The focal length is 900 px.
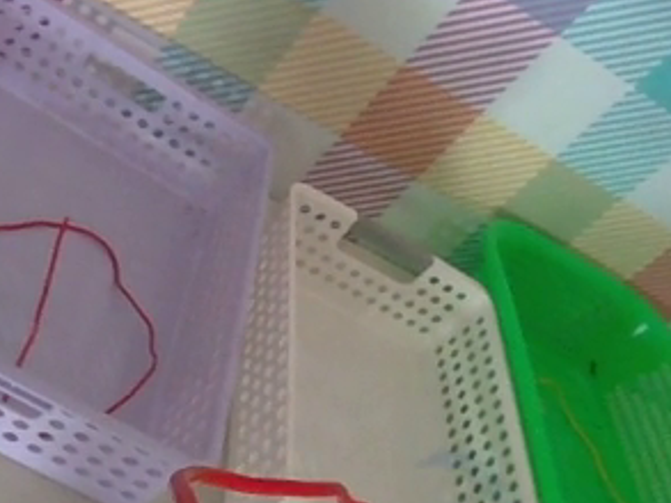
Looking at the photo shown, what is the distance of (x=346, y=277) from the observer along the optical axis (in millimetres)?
759

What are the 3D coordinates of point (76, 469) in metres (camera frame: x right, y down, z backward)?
(-0.143, 0.121, -0.479)

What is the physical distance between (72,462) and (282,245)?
0.790 ft

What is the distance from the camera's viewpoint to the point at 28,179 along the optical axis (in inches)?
24.84

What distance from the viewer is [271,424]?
54.4cm

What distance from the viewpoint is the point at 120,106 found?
0.70 metres

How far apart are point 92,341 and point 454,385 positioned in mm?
320

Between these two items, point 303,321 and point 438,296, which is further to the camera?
point 438,296

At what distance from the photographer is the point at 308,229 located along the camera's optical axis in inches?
28.60

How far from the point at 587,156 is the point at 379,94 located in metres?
0.20

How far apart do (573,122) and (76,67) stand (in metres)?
0.43

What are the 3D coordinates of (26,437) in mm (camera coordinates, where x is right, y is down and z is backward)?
(-166, 101, -463)

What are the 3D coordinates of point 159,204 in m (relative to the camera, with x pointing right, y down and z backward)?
(-0.141, -0.037, -0.708)

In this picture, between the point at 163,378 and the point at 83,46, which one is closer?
the point at 163,378

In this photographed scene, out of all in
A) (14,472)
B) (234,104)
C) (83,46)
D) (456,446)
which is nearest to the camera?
(14,472)

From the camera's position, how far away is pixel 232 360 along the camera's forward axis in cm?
52.7

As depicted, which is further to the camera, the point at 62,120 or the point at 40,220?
the point at 62,120

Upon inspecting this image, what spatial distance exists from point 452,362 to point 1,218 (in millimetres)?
391

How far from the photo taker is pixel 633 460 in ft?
2.92

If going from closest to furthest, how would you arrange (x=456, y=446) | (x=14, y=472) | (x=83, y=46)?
(x=14, y=472)
(x=83, y=46)
(x=456, y=446)

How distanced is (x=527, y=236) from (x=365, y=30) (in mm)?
258

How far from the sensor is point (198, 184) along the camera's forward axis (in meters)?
0.73

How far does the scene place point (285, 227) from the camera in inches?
26.26
